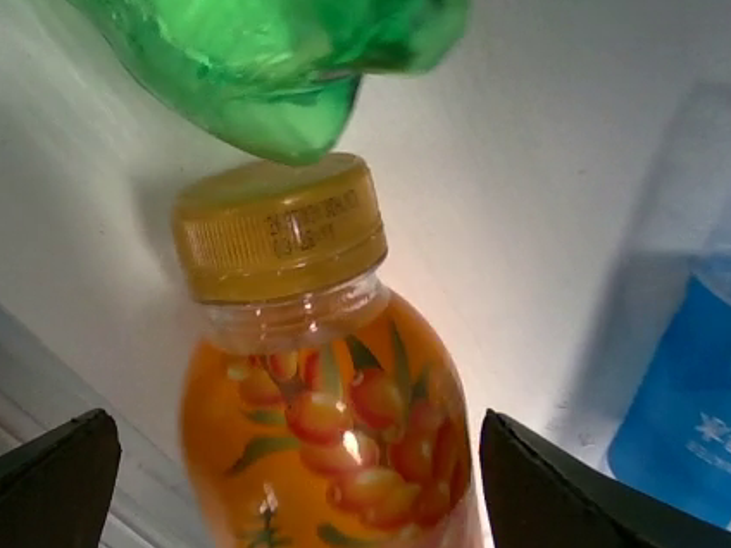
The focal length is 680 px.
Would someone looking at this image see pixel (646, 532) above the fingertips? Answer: no
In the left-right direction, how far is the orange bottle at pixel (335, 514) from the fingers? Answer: right 0.8 cm
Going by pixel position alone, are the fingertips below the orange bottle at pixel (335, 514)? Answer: no
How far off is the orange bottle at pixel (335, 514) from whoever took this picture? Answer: 12.6 cm
